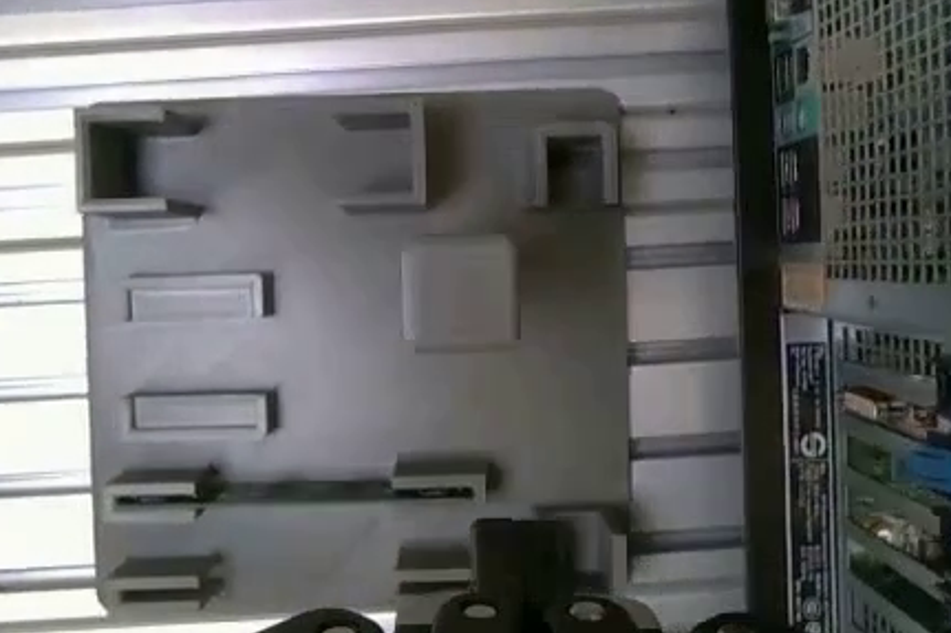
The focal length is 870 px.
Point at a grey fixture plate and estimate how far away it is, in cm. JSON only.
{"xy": [358, 296], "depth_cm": 34.7}
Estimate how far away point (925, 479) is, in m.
0.23
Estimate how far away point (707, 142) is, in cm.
35.7
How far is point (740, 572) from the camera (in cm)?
36.0
